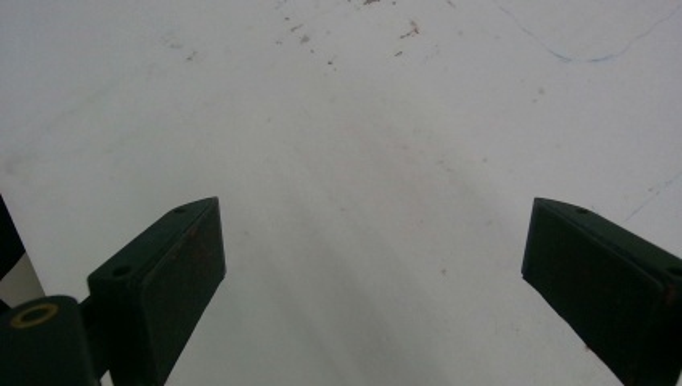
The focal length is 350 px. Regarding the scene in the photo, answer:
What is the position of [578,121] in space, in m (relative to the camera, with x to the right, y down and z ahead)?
(0.136, -0.041, 0.199)

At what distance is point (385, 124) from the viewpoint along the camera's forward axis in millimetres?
197

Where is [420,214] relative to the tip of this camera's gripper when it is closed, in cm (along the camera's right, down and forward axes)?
(3.3, 0.5, 7.0)

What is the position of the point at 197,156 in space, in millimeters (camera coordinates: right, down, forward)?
(-78, -19, 190)

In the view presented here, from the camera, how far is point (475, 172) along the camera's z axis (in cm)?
18.9

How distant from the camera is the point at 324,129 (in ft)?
0.64

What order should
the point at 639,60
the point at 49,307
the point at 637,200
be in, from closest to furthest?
1. the point at 49,307
2. the point at 637,200
3. the point at 639,60

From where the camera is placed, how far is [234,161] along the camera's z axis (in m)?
0.19

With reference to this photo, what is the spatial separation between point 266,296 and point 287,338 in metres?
0.02

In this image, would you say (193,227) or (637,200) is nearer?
(193,227)

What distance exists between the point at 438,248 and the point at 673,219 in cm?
12.6

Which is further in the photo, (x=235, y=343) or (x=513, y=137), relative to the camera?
(x=513, y=137)

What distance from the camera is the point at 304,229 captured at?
0.18 meters

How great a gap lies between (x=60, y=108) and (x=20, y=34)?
2.41 inches

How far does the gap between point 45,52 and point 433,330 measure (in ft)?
0.89

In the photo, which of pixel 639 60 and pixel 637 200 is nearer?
pixel 637 200

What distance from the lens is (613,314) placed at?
6.8 centimetres

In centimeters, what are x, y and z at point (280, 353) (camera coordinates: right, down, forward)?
(-2.8, 7.5, 16.2)

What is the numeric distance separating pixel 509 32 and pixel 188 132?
7.92 inches

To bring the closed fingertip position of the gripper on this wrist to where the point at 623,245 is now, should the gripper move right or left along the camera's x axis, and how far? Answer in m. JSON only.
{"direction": "right", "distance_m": 0.047}

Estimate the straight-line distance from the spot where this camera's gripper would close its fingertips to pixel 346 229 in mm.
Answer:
68

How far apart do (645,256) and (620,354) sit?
0.066ft

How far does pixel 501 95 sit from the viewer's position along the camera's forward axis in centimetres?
20.3

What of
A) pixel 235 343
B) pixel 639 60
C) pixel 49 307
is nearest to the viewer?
pixel 49 307

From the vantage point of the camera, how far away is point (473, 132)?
19.6cm

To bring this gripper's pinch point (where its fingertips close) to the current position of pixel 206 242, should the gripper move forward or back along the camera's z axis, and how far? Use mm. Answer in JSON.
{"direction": "back", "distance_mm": 25}

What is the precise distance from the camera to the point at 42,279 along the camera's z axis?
0.17 meters
